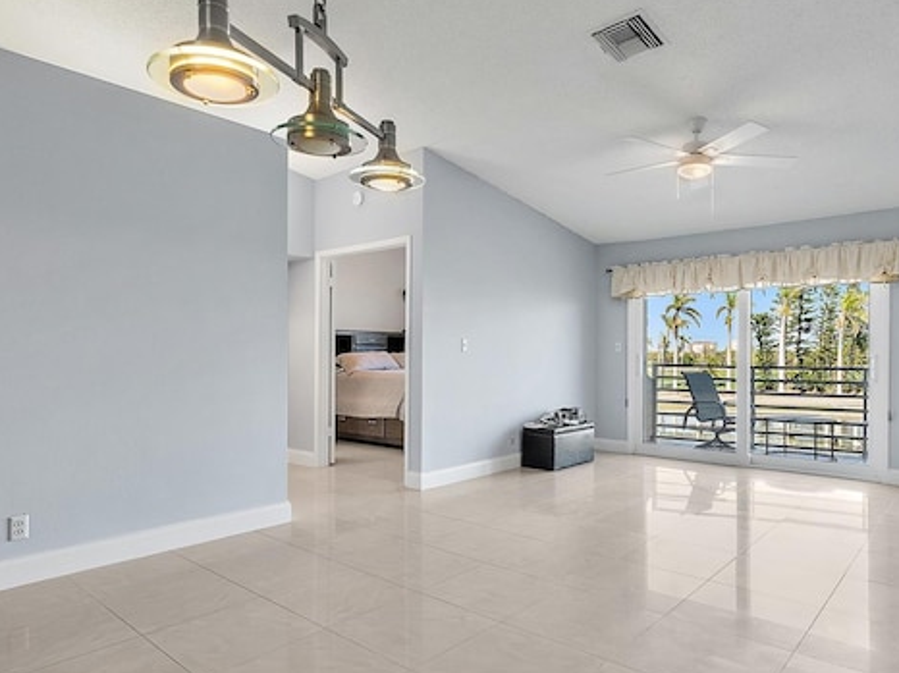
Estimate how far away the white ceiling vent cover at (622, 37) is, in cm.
310.9
